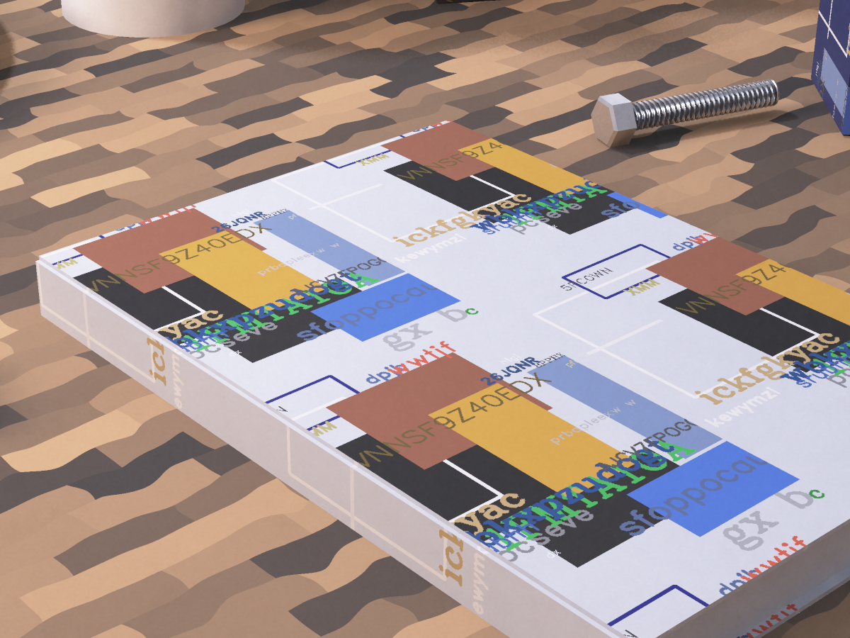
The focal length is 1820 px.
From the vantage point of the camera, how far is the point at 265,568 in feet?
1.085

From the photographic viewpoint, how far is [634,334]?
0.378m

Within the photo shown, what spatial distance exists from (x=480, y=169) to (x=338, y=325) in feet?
0.286

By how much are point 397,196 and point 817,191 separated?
11.7cm

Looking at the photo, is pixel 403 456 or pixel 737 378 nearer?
pixel 403 456

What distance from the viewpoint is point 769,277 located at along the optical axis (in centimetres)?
40.2

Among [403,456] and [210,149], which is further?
[210,149]

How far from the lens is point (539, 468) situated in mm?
334

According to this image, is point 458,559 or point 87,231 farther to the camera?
point 87,231

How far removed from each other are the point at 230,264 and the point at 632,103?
0.149 meters

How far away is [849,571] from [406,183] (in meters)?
0.161

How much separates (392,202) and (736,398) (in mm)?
113

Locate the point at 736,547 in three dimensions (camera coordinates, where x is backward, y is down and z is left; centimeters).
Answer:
(-31.2, 3.9, -5.3)

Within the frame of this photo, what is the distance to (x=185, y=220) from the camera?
42.5cm

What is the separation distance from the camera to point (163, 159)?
492mm

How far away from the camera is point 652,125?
0.506 metres

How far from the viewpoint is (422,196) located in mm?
437

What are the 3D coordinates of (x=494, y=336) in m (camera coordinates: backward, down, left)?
(-0.377, 0.004, -0.014)

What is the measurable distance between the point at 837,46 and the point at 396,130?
0.127 metres

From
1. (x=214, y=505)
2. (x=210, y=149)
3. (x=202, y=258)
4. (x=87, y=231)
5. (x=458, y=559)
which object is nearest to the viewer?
(x=458, y=559)

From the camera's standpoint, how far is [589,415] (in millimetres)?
350

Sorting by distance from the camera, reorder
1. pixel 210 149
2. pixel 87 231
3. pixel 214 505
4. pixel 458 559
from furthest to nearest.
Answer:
pixel 210 149 > pixel 87 231 > pixel 214 505 > pixel 458 559

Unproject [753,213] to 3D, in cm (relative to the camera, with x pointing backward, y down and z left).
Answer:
(-46.6, -2.7, -8.4)
